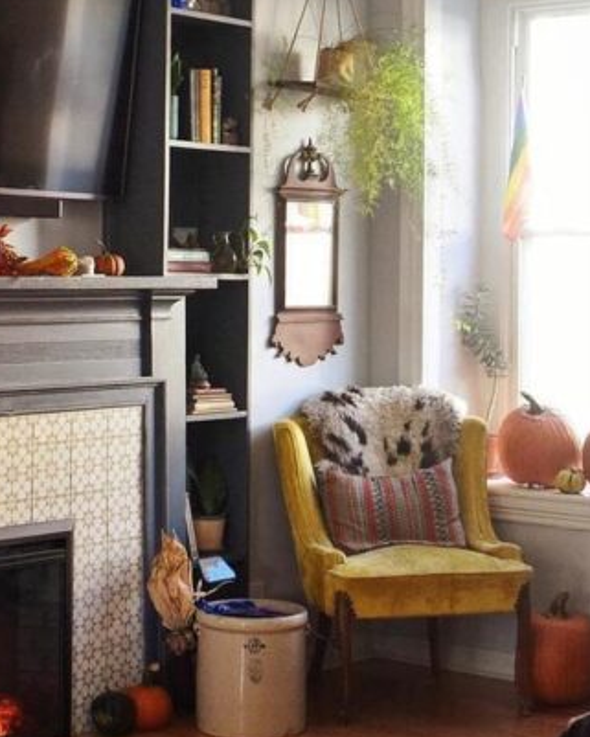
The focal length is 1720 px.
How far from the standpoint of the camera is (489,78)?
20.7 feet

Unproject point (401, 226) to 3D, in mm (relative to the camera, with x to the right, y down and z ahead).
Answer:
(375, -499, 6100)

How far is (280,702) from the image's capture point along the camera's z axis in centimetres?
502

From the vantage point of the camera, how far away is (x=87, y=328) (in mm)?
5069

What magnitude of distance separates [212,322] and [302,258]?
0.39 metres

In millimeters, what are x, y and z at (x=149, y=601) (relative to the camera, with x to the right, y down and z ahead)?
(-444, 713, 5254)

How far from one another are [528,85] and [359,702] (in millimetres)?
2292

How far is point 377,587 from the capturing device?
5267 mm

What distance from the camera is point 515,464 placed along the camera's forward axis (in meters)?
5.93

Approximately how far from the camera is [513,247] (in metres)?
6.25

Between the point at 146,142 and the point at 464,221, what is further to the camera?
the point at 464,221

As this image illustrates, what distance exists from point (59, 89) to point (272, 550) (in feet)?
5.71

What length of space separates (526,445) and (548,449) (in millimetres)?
75

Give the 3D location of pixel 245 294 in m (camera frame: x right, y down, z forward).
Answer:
(-0.16, -0.24, 5.64)

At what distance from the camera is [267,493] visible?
227 inches

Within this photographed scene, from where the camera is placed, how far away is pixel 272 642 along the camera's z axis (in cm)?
499

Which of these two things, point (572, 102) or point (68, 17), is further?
point (572, 102)

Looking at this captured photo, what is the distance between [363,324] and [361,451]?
0.65 m

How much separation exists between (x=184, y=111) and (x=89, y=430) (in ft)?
3.65

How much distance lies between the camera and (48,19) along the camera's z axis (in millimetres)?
4916

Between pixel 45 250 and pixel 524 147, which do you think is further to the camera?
pixel 524 147
